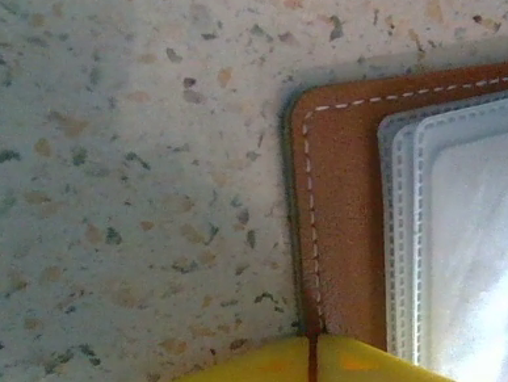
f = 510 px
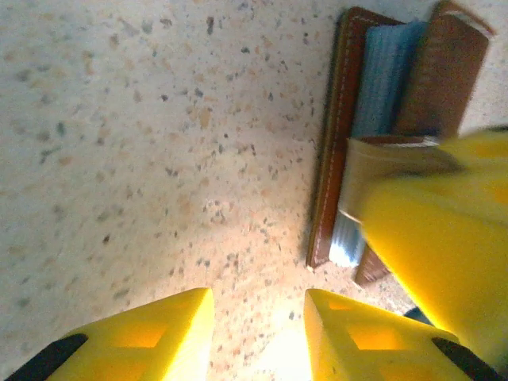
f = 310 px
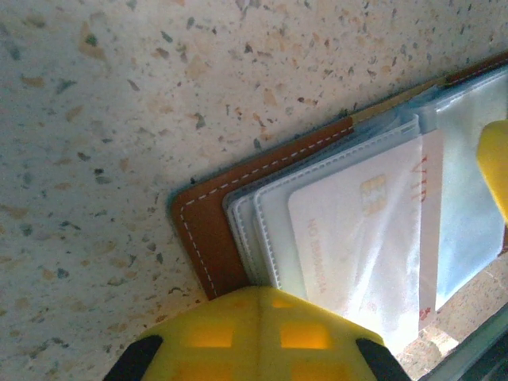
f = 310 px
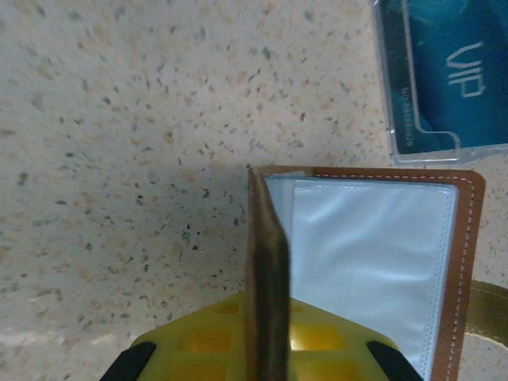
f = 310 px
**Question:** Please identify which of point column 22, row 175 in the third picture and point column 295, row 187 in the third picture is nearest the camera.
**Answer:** point column 22, row 175 in the third picture

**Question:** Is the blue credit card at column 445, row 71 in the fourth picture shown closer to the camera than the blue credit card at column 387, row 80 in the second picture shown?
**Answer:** No.

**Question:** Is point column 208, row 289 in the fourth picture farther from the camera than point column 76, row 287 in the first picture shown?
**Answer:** Yes.

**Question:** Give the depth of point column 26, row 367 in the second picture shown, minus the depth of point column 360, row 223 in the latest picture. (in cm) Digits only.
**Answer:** -6.9

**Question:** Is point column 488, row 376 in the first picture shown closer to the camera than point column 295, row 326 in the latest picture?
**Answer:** No.

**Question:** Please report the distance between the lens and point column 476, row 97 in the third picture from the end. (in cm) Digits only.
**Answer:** 19.2

